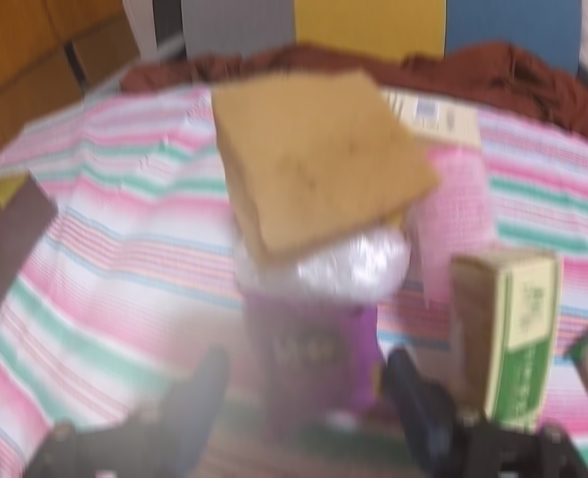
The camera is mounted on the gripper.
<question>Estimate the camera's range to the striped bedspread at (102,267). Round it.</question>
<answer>about 20cm</answer>
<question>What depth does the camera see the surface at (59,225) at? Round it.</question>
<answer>about 23cm</answer>
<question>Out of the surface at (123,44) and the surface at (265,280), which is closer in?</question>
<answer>the surface at (265,280)</answer>
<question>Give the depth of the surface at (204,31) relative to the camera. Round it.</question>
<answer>about 79cm</answer>
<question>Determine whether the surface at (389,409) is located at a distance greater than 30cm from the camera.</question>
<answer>no</answer>
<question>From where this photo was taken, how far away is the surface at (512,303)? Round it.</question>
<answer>about 7cm</answer>
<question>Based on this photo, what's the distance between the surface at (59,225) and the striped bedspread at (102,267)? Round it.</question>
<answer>about 9cm</answer>
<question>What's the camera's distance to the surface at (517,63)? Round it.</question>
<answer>about 33cm</answer>
